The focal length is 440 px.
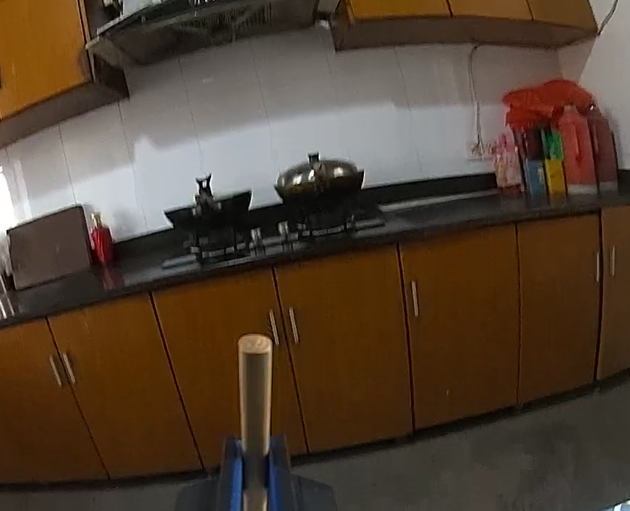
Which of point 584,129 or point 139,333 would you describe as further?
point 584,129

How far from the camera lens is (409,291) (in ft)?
4.390

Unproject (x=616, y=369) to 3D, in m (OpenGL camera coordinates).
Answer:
(1.267, -0.388, -1.473)

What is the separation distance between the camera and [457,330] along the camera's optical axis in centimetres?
137.7

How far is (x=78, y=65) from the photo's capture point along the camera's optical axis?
51.12 inches

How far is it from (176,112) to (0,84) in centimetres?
73.9

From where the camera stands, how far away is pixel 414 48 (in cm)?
176.3

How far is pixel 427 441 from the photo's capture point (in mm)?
1450

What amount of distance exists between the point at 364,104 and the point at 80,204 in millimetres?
1274

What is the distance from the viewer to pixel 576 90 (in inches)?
64.37

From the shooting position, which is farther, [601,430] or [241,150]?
[241,150]

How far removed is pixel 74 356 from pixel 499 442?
4.900ft

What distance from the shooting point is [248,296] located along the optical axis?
1.293 m

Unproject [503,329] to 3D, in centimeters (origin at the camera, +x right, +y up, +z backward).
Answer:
(64.5, -22.3, -138.9)

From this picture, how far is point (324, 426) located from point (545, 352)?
852 mm

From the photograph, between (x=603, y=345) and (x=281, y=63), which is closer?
(x=603, y=345)

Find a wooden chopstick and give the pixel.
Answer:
[255, 419]

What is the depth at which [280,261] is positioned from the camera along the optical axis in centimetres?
128.7
